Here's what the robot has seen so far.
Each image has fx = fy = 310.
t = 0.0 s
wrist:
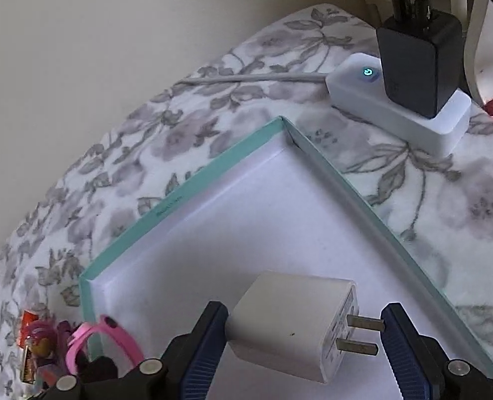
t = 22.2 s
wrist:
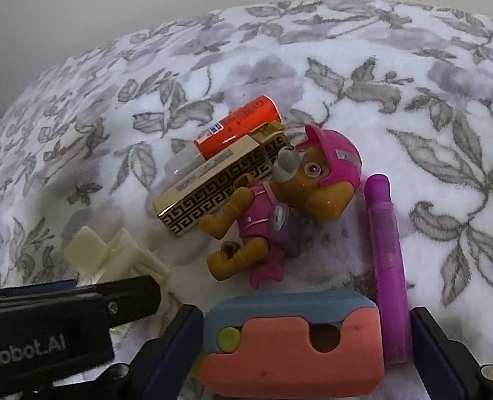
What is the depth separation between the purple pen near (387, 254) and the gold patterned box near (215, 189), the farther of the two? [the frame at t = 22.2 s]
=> 1.8 in
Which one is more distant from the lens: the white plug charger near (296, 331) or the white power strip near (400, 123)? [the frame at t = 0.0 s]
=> the white power strip
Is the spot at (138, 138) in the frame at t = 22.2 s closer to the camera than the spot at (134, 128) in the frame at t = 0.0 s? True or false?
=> true
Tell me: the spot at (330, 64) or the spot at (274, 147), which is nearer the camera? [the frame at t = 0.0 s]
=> the spot at (274, 147)
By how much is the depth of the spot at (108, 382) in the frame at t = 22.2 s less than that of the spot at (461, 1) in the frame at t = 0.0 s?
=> 5.3 in
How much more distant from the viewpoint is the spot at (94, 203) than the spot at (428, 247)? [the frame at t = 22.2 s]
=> 3.6 in
